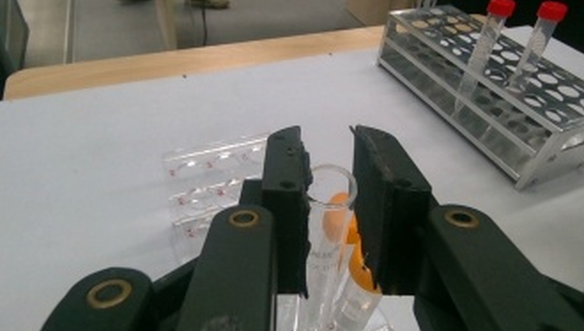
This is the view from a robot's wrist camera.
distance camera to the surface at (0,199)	302 millimeters.
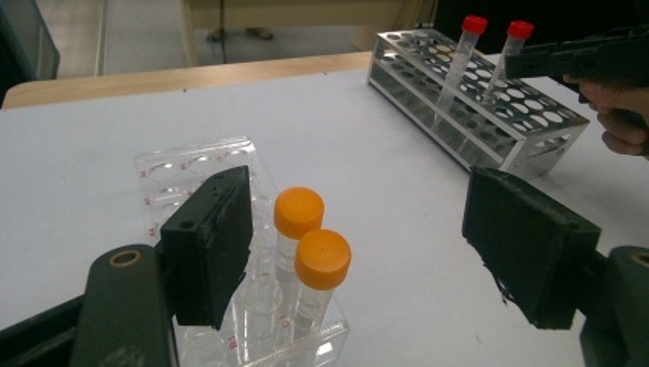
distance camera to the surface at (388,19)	1671 millimeters.
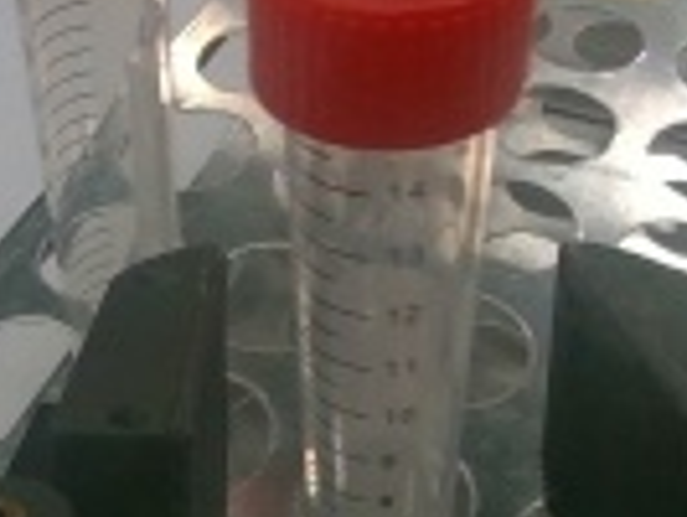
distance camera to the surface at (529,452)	117 millimeters.
